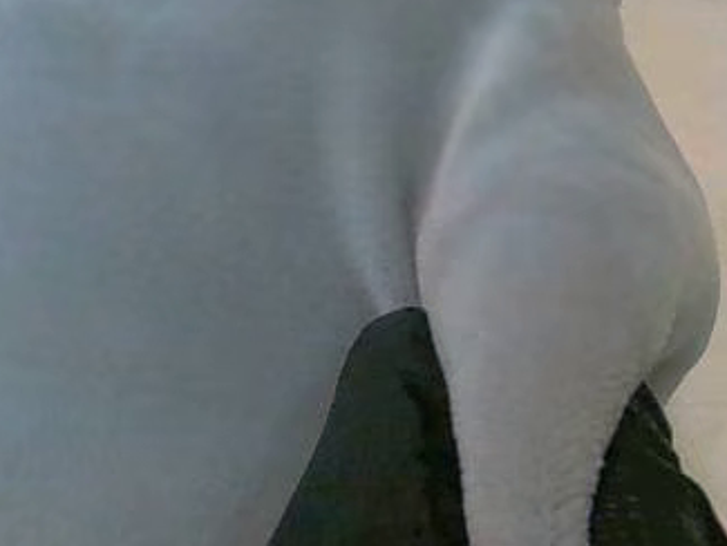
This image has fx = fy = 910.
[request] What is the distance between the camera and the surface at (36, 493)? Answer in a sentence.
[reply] Its depth is about 8.5 centimeters.
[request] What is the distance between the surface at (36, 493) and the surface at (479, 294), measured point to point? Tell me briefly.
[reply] 4.5 centimeters
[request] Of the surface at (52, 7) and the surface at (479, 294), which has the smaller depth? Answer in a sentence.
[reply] The closer one is the surface at (479, 294).
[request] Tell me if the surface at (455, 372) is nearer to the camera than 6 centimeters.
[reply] No.
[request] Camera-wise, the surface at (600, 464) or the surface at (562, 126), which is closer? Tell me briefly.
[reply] Going with the surface at (600, 464).
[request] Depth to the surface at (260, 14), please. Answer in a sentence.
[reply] It's 12.1 centimeters away.
